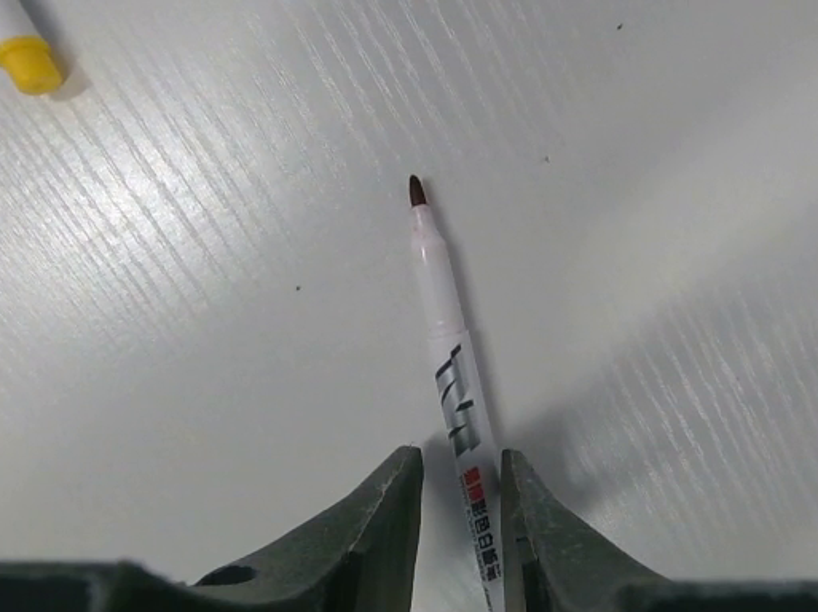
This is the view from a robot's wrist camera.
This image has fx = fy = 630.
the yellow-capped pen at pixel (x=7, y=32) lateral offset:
Left by 9.9 centimetres
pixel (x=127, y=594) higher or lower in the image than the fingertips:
Lower
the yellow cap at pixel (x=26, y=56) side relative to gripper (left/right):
Left
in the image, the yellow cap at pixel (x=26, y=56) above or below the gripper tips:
Above
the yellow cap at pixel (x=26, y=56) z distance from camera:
12.7 centimetres
